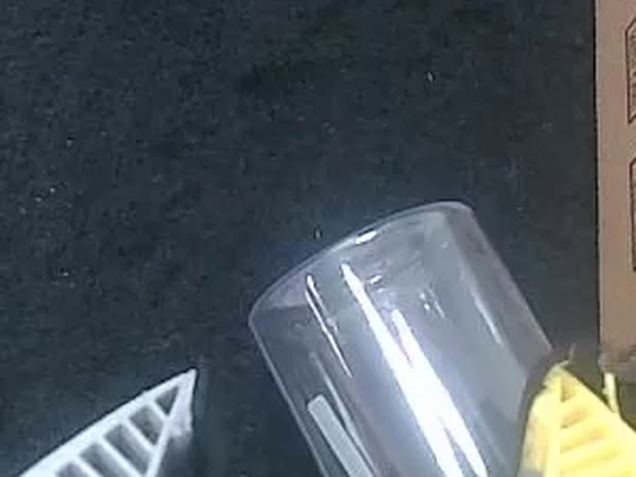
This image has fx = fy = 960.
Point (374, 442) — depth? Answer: 14.1cm
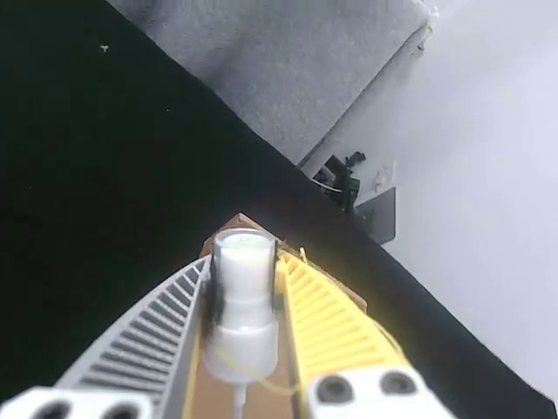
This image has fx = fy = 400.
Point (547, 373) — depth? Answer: 76.0cm
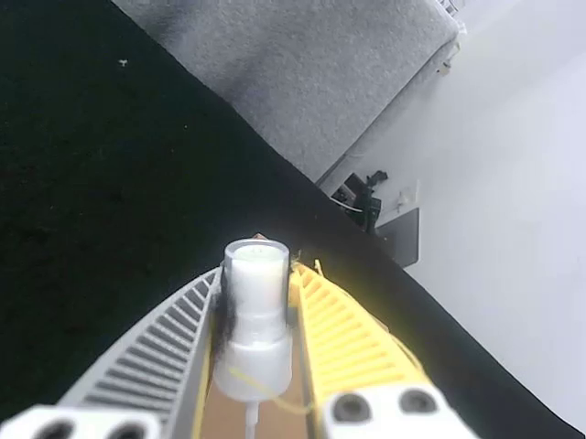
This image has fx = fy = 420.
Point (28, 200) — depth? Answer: 27.4cm
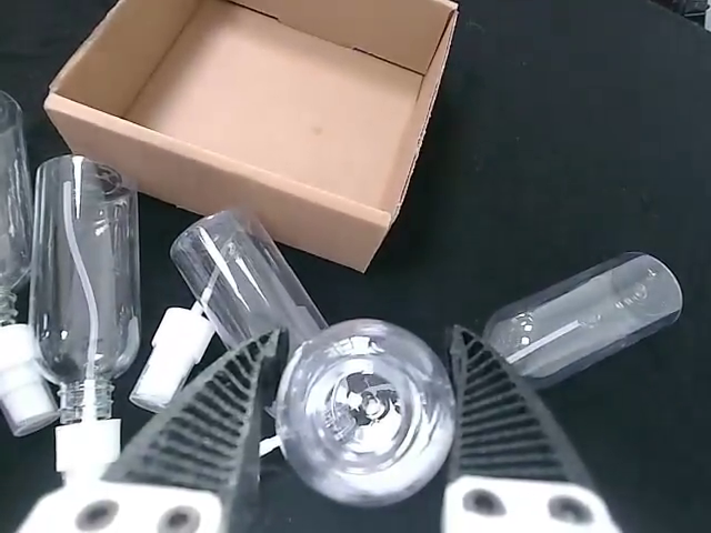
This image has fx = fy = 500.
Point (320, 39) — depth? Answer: 32.0cm
